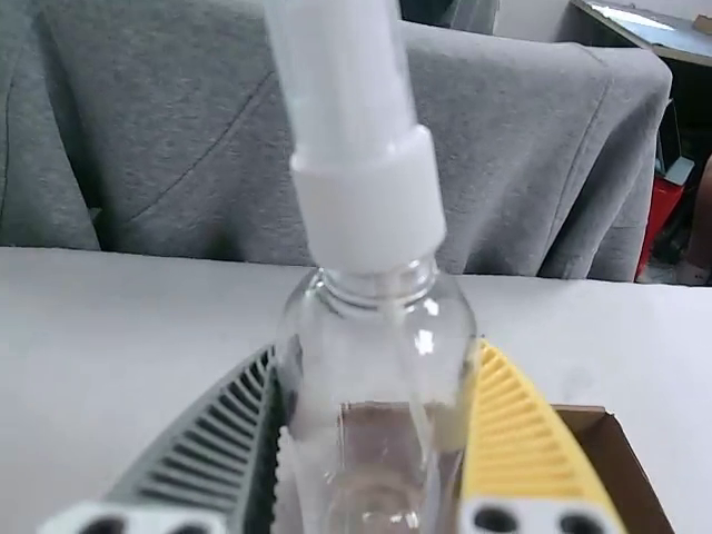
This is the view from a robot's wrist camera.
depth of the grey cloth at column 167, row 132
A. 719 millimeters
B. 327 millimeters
B.

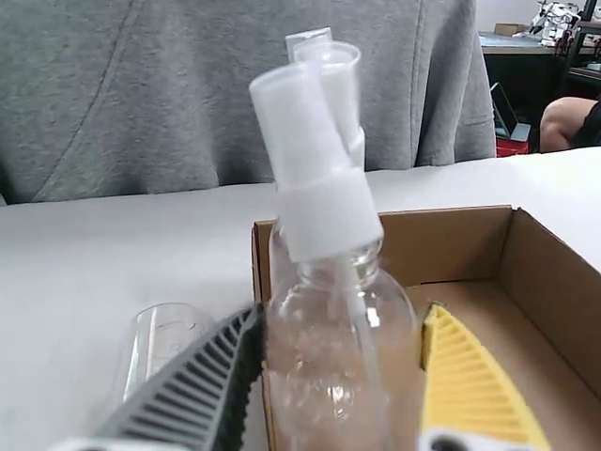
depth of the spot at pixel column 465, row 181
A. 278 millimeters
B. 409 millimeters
B.

